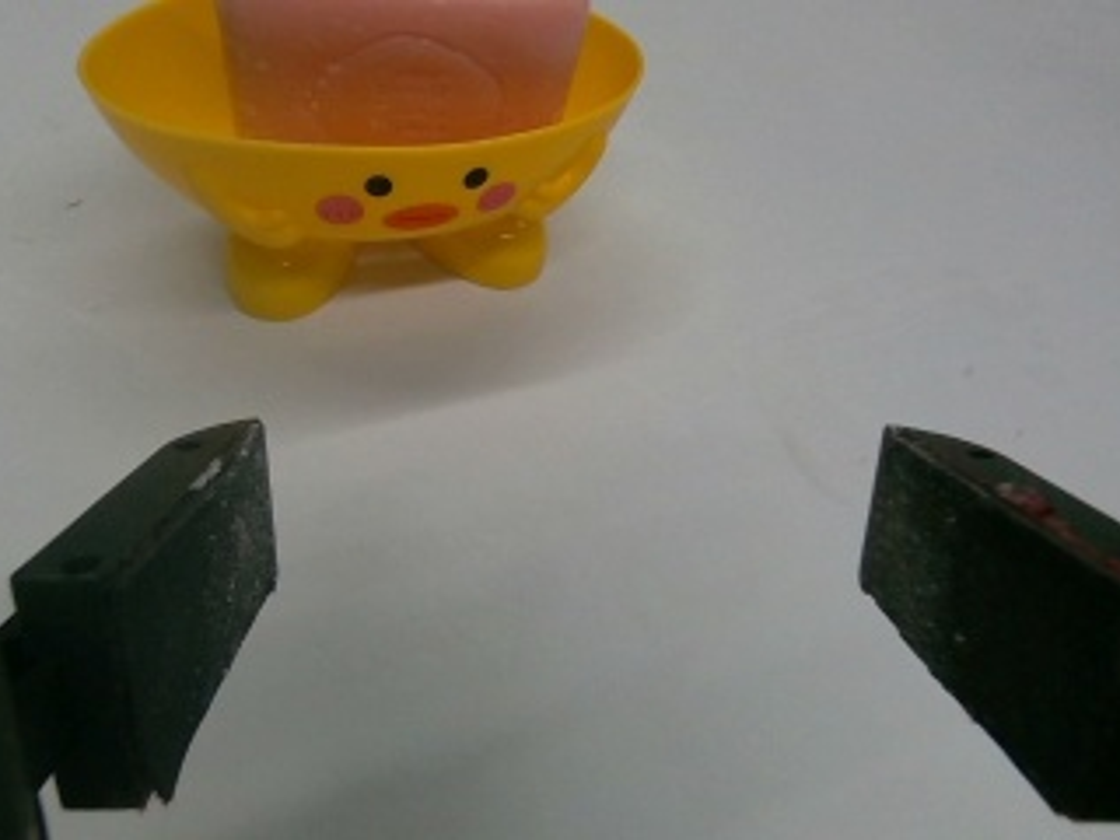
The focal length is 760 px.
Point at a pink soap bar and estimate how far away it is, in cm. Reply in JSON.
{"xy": [355, 71], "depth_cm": 15.9}
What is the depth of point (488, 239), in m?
0.205
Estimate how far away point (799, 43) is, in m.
0.321
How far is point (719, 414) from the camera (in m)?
0.198
